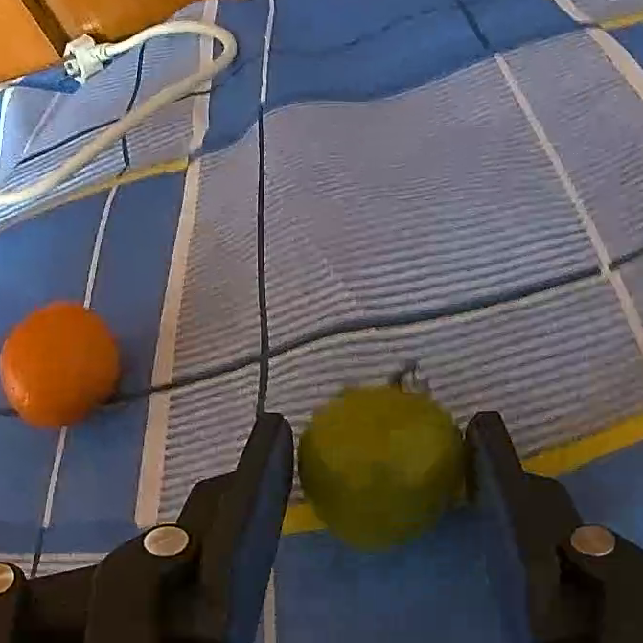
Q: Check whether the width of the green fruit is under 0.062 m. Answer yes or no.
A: Yes.
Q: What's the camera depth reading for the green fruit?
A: 0.101 m.
